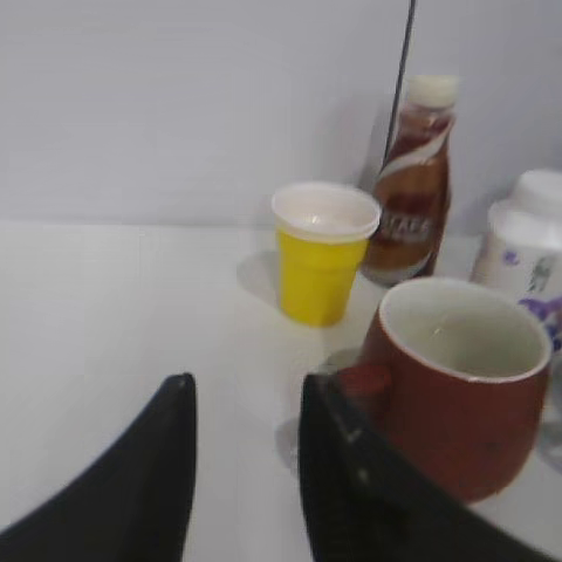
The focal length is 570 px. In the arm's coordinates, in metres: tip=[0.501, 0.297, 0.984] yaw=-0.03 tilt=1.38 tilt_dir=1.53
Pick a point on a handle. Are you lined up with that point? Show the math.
Handle: at (365, 383)
Spot straight below the gripper: below the image
Error right in the image ≈ 0.063 m
Error up in the image ≈ 0.111 m
Image right, in the arm's axes = (cos(yaw), sin(yaw)) = (cos(-0.03), sin(-0.03)) = (1.000, -0.030)
Image up, in the arm's axes = (-sin(yaw), cos(yaw)) = (0.030, 1.000)
Move = error right · image right + error up · image up = 0.063 · (1.000, -0.030) + 0.111 · (0.030, 1.000) = (0.066, 0.109) m
Target = tip + move = (0.501, 0.297) + (0.066, 0.109) = (0.567, 0.406) m
Length of the move = √(0.066² + 0.109²) = 0.127 m
Lined up (within 0.02 m)? 0.127 ≥ 0.02, so no
